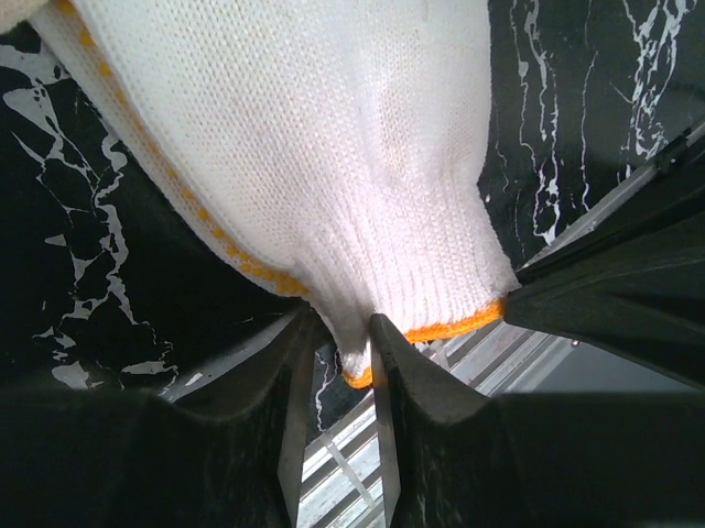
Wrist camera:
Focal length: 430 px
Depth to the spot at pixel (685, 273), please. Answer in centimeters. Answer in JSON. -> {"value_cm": 12}
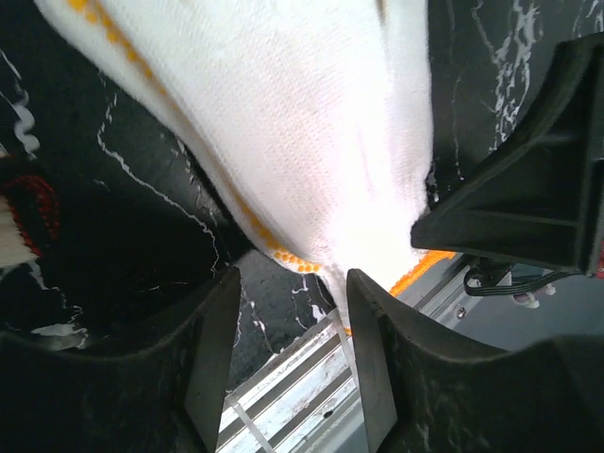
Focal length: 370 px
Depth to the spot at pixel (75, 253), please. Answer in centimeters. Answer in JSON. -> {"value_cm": 13}
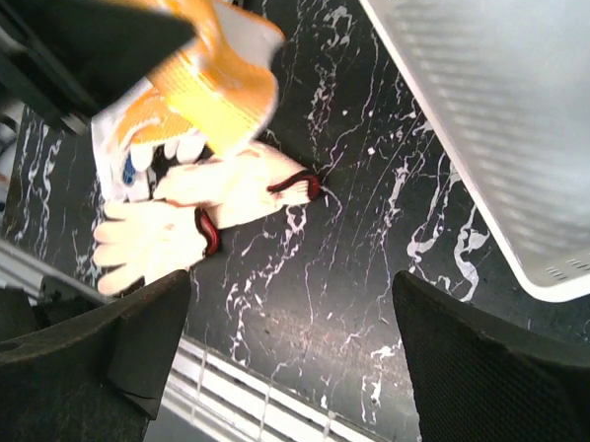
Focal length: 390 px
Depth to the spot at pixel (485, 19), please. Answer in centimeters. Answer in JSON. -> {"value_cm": 33}
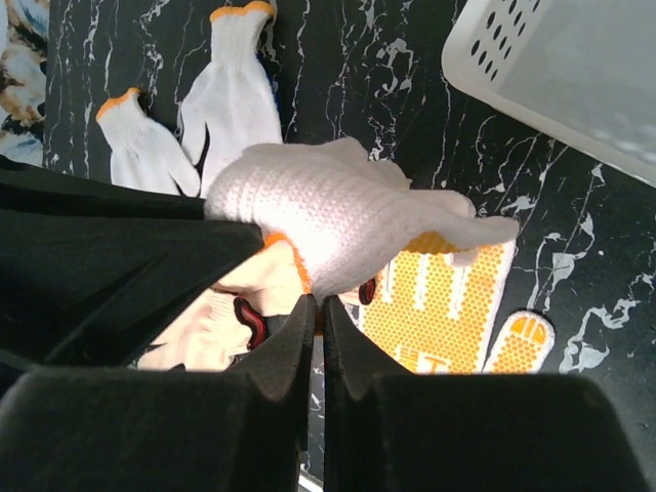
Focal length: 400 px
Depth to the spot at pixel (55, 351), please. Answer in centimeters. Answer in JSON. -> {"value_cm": 13}
